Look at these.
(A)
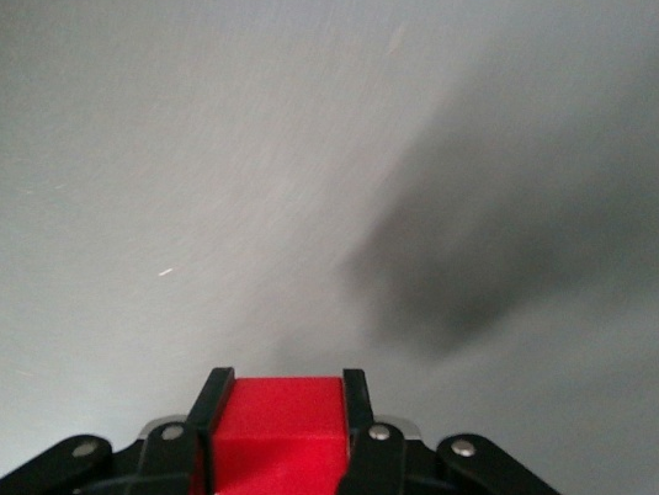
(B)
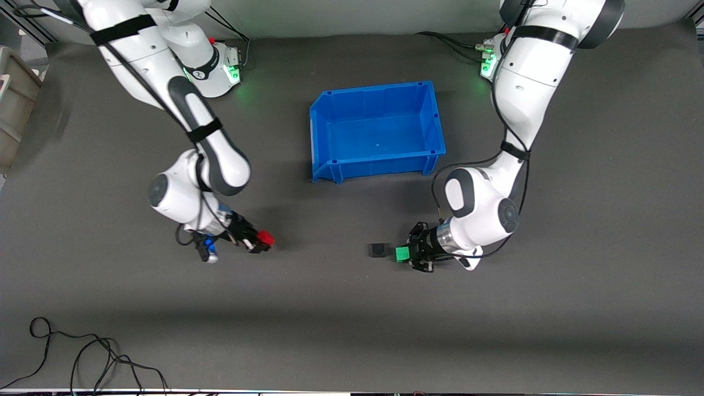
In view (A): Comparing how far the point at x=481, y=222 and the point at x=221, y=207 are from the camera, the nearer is the point at x=481, y=222.
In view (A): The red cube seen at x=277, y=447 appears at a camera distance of 119 mm.
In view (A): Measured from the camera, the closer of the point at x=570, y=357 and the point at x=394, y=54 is the point at x=394, y=54.
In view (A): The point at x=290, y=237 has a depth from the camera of 194 mm.
